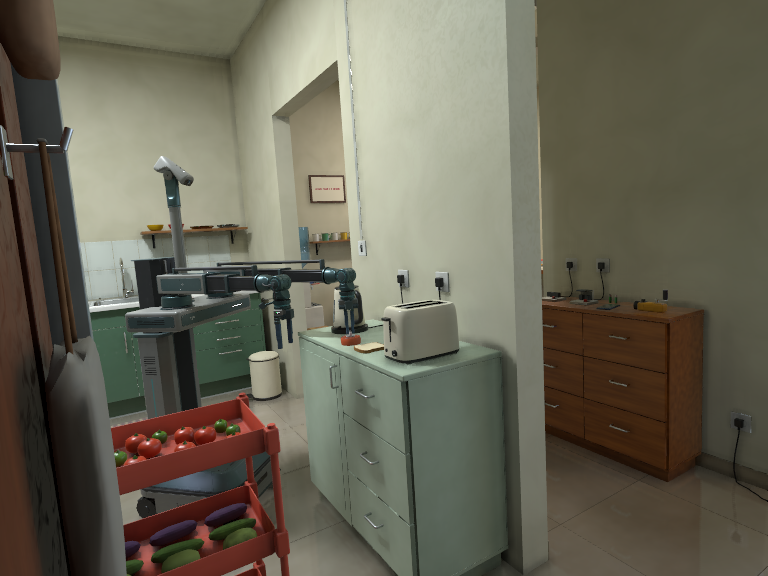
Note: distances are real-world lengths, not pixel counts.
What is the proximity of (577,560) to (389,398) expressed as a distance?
1.038 metres

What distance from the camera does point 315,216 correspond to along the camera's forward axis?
497.4cm

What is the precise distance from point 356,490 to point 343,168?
12.802 ft

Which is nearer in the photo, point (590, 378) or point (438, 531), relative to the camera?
point (438, 531)

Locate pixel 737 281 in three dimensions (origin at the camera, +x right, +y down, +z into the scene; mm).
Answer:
(1685, -31, 2176)

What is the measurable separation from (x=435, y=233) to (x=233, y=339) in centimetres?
267.7

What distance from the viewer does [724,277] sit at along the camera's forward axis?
222.0 cm

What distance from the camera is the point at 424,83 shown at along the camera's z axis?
6.258 ft

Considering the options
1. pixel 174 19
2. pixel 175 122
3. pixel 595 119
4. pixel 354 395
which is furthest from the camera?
pixel 175 122

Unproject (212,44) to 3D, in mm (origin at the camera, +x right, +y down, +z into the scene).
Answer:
(-1529, -2170, 4070)

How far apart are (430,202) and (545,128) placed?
1514mm

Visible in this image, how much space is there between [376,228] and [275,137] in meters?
1.702

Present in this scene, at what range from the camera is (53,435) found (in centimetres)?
41.6

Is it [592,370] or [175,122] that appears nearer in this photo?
[592,370]

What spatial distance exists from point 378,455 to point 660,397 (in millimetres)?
1461

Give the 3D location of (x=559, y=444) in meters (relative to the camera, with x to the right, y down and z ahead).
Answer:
(1.055, 0.941, 2.745)

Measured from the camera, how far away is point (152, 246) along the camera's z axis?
13.696 feet

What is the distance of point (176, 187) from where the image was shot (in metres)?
2.212

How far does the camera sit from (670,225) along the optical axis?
2.406m

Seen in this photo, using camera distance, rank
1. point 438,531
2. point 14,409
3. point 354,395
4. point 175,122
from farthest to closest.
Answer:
point 175,122 > point 354,395 > point 438,531 > point 14,409

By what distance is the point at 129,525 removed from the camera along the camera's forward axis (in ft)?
4.455

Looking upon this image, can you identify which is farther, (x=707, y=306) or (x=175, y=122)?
(x=175, y=122)

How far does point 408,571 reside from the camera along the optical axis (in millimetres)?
1581
